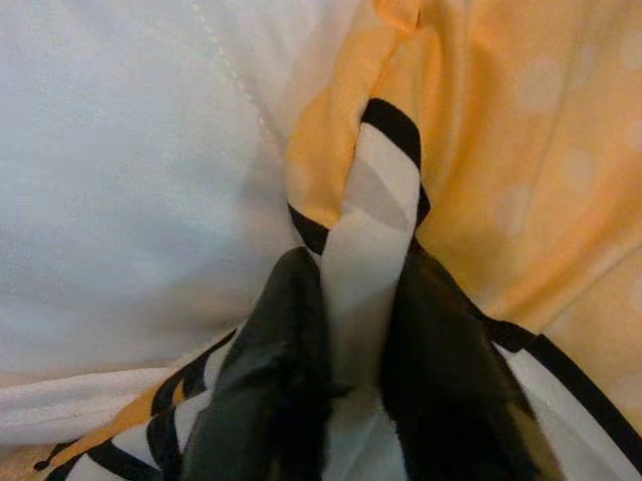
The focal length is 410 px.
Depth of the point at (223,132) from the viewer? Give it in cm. 9.0 cm
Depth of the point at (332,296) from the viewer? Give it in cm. 6.8 cm
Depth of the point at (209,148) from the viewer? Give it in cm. 9.1 cm
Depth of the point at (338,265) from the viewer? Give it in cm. 6.9 cm
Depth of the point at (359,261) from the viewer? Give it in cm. 6.9 cm
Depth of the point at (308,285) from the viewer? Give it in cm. 6.1 cm
